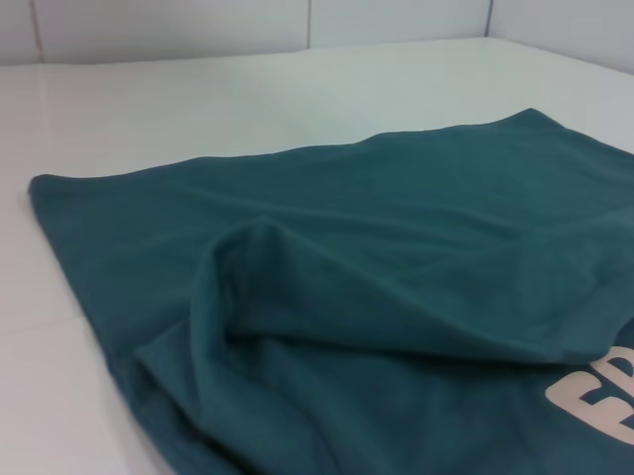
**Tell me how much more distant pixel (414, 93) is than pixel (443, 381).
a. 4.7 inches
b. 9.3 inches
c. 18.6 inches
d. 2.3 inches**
c

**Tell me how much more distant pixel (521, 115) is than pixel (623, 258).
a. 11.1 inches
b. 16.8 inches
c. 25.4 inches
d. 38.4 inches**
a

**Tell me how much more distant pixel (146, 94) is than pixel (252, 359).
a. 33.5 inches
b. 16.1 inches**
b

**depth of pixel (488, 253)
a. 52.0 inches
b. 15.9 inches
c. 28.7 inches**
b

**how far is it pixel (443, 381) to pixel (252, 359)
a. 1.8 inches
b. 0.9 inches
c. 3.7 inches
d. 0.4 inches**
c

